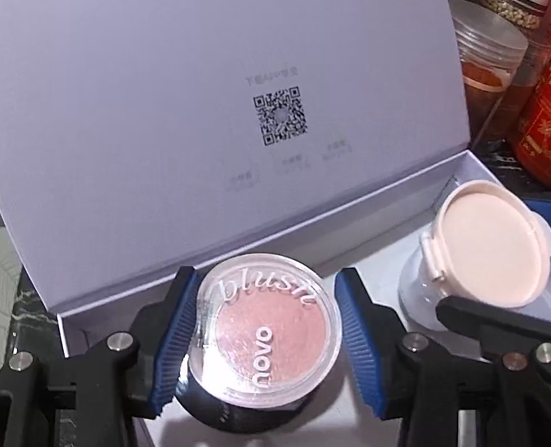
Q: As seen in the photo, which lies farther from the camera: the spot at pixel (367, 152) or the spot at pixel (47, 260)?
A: the spot at pixel (367, 152)
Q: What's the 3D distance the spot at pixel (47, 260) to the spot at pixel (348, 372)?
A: 5.7 in
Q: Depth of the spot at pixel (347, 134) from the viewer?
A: 5.4 in
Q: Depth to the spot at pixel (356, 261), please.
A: 7.6 in
